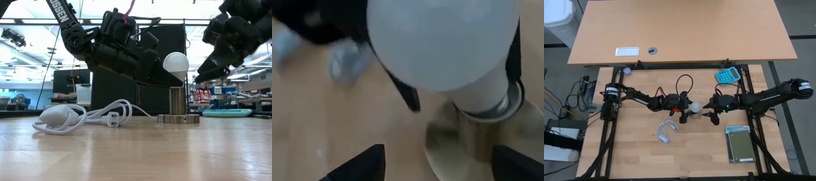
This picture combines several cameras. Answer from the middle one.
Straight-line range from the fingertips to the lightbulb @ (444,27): 5.2 centimetres.
